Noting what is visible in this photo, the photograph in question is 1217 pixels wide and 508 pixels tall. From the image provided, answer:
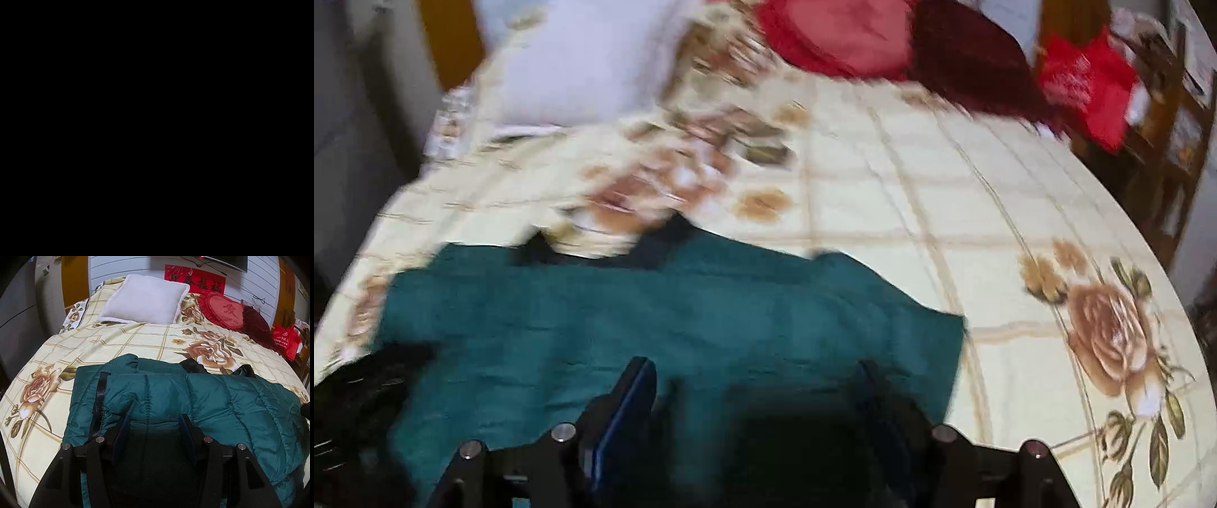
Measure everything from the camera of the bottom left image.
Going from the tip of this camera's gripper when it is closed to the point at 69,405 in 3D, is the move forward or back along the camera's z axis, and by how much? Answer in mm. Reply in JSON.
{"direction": "forward", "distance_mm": 48}

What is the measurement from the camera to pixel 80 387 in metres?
0.135

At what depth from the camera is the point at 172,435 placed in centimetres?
9.8

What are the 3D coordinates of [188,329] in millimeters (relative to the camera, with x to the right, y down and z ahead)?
(130, -222, 415)

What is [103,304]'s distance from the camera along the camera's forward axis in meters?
0.541

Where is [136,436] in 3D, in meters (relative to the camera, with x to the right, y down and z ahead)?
(-0.016, 0.044, 0.097)

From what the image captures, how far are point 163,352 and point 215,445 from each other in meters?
0.266

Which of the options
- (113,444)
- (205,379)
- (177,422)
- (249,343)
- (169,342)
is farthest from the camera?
(249,343)

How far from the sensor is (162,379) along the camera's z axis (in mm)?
124

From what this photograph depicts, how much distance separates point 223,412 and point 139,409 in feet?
0.286

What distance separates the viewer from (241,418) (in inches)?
4.08

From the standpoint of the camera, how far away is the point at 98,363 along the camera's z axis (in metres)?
0.267

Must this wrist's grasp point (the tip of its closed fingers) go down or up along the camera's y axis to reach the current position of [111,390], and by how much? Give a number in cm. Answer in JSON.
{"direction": "up", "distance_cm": 3.1}

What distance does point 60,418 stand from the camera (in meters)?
0.157

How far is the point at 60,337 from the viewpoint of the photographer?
0.379 metres

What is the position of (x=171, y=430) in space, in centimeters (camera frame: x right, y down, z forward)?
(1.5, 3.9, 10.1)

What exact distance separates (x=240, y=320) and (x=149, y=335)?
2.540 feet

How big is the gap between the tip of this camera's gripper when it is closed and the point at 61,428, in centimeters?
16.1

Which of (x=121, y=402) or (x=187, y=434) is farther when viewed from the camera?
(x=121, y=402)

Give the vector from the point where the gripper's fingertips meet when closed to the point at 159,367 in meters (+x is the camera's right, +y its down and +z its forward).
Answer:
(0.008, -0.066, 0.065)

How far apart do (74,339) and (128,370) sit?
0.402 m

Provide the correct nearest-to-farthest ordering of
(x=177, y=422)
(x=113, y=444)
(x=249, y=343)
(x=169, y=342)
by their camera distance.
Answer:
(x=113, y=444) < (x=177, y=422) < (x=169, y=342) < (x=249, y=343)

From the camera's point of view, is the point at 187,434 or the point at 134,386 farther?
the point at 134,386

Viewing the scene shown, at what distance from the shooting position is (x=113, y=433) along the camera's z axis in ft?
0.267

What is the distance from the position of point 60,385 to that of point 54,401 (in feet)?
0.145

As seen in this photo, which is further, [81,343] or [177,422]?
[81,343]

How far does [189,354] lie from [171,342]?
0.081m
